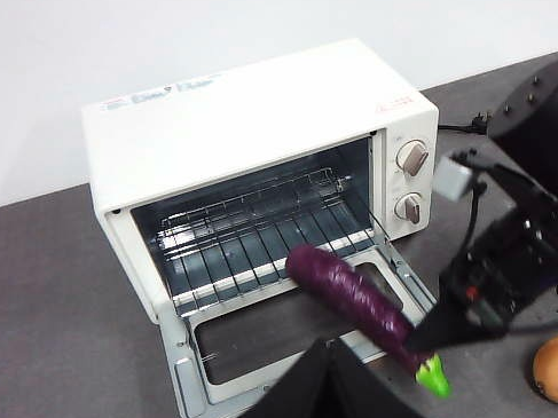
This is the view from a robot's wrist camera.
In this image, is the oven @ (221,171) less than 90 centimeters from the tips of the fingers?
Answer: yes
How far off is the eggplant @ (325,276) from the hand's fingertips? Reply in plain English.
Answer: From the fingertips, the distance to the eggplant @ (325,276) comes to 37.9 centimeters.
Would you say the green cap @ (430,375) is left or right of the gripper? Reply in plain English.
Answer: The side of the gripper that the green cap @ (430,375) is on is the right.
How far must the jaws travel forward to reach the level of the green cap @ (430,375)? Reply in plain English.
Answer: The approach-axis offset between the TCP and the green cap @ (430,375) is 28.8 centimeters.
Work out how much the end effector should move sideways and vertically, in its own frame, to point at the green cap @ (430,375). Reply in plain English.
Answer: In the tool frame, pointing the fingers straight at the green cap @ (430,375) calls for a shift of 9.2 centimeters to the right and 20.1 centimeters down.
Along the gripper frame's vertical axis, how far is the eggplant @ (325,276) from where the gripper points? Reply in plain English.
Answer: The gripper's vertical error to the eggplant @ (325,276), expressed in its own frame, is 13.3 centimeters down.
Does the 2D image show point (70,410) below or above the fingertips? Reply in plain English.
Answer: Point (70,410) appears below the fingertips in the 2D image.
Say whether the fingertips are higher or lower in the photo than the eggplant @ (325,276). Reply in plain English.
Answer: In the photo, the fingertips appear lower than the eggplant @ (325,276).
